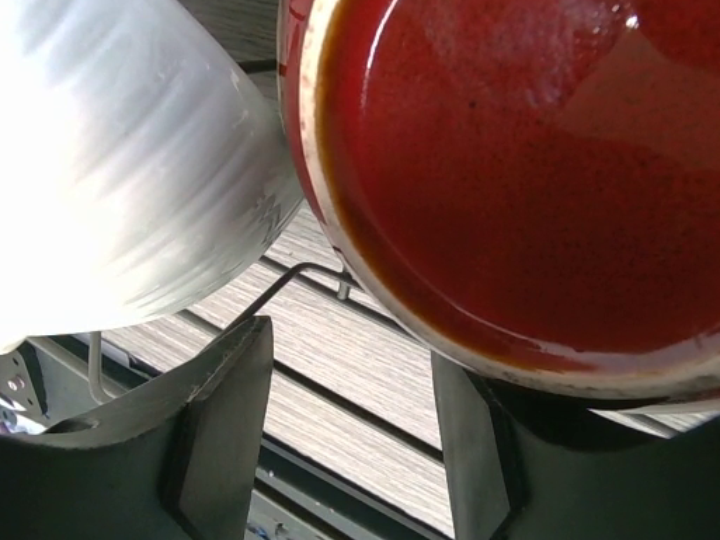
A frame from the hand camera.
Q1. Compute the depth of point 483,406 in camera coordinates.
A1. about 0.088 metres

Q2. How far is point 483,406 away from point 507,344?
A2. about 0.012 metres

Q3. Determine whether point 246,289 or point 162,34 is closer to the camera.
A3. point 162,34

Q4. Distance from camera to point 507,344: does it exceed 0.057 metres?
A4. yes

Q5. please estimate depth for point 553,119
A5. about 0.068 metres

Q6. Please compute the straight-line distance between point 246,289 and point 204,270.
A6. about 0.131 metres

